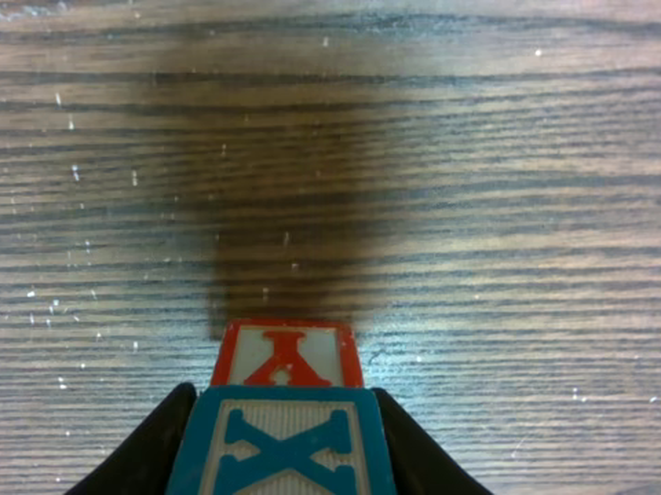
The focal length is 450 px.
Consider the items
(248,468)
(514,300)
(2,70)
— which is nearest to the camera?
(248,468)

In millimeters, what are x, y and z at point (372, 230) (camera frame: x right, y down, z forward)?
(9, -4, 101)

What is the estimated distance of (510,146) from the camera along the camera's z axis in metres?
0.096

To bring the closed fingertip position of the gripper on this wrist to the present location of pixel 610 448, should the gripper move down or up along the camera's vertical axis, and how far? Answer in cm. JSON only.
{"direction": "down", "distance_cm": 2.1}

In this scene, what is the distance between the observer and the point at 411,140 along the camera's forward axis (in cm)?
9.5

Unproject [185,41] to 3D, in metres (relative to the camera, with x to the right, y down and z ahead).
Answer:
(-0.028, -0.040, 0.085)

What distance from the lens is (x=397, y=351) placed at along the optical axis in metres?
0.114

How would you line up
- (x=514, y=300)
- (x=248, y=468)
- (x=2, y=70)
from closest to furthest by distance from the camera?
(x=248, y=468) → (x=2, y=70) → (x=514, y=300)

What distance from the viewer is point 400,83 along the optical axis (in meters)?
0.090

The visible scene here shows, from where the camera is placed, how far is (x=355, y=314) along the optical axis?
109mm

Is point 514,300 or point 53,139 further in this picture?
point 514,300

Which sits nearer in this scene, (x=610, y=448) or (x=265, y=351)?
(x=265, y=351)

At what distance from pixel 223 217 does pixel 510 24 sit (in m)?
0.069

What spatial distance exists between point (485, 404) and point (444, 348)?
0.022 m

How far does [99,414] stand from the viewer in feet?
0.382

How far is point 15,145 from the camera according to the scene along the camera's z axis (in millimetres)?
89

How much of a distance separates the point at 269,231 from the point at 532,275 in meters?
0.062

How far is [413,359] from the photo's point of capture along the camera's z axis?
115 millimetres

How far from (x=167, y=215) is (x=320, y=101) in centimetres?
4.2

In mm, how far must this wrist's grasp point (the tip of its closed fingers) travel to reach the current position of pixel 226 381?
17

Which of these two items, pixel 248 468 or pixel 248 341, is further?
pixel 248 341

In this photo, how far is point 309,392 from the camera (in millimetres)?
76

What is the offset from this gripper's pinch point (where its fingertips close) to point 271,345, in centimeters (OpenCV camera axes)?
(-0.4, -1.3, 0.3)

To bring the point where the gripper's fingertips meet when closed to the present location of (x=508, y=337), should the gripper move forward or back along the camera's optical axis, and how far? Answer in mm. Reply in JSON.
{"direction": "forward", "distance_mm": 19}

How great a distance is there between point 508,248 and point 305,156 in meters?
0.051

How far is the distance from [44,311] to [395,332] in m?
0.087

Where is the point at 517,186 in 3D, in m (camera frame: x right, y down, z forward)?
(0.040, -0.013, 0.100)
